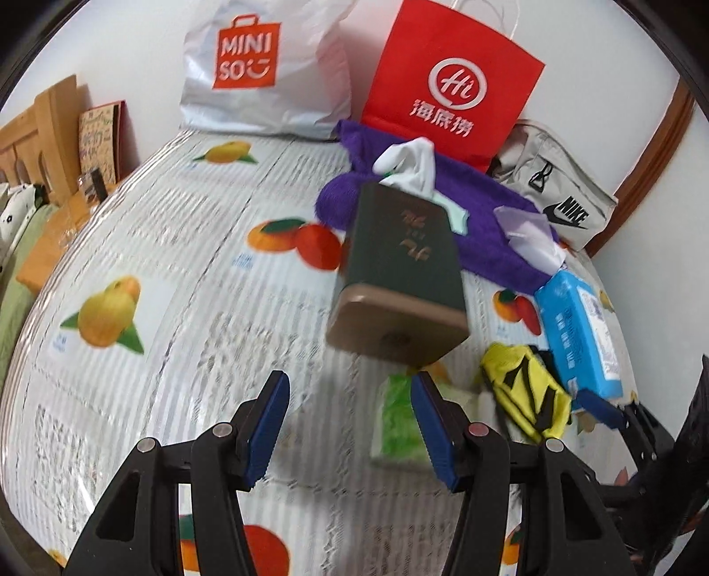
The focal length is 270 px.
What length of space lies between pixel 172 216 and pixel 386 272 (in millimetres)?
205

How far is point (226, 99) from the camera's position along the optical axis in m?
0.244

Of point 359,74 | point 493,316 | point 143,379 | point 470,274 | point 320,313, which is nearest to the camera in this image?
point 143,379

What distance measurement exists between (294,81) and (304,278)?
0.808ft

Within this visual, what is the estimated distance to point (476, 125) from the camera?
1.030ft

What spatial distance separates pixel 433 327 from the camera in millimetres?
150

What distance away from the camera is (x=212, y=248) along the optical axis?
199mm

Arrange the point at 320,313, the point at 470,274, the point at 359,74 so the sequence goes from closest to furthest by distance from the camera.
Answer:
1. the point at 320,313
2. the point at 470,274
3. the point at 359,74

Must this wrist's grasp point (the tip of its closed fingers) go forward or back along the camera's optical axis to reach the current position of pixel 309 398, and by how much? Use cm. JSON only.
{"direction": "forward", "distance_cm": 3.1}

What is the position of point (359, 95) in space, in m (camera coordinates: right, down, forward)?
(0.015, -0.333, 0.330)

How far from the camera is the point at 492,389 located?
181 mm

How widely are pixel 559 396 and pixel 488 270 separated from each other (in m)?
0.150

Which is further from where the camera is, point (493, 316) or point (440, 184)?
point (440, 184)

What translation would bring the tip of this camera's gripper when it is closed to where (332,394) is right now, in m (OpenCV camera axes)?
(-0.011, 0.020, 0.036)

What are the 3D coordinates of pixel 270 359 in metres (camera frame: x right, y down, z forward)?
(-0.051, 0.033, 0.168)

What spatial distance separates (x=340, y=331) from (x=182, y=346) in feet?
0.344

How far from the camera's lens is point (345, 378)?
0.176 metres

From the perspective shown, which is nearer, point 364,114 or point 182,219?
point 182,219

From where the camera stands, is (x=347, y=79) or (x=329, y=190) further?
(x=347, y=79)

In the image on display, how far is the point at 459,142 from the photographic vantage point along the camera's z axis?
34.4 centimetres

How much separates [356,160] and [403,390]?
23.4 centimetres

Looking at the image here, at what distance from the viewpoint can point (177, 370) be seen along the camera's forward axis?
0.144m

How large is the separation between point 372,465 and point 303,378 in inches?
2.81

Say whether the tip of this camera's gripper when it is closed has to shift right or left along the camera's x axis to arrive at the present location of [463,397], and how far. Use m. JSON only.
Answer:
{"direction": "right", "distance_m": 0.074}

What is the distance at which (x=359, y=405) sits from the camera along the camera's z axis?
0.168 m

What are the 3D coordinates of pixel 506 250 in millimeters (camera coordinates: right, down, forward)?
(210, -78, 317)

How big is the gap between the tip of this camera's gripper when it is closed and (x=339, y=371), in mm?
47
